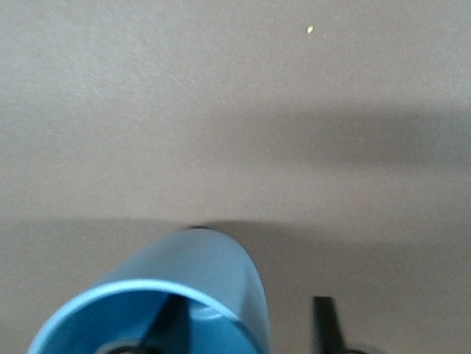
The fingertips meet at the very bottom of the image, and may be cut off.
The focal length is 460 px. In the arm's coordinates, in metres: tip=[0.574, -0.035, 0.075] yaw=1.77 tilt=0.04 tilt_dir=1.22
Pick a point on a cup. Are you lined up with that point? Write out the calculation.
Cup: at (206, 286)
Where the gripper would land: (251, 301)
Gap right in the picture ≈ -0.013 m
Gap up in the picture ≈ 0.026 m
Picture right, in the arm's axes = (cos(yaw), sin(yaw)) = (cos(1.77), sin(1.77)) = (-0.198, 0.980)
Picture up, in the arm's axes = (-sin(yaw), cos(yaw)) = (-0.980, -0.198)
Move = gap right · picture right + gap up · picture up = -0.013 · (-0.198, 0.980) + 0.026 · (-0.980, -0.198) = (-0.023, -0.018) m
Goal = tip + move = (0.574, -0.035) + (-0.023, -0.018) = (0.551, -0.053) m
Distance to move = √((-0.023)² + (-0.018)²) = 0.029 m
Lined up (within 0.02 m)? 0.029 ≥ 0.02, so no
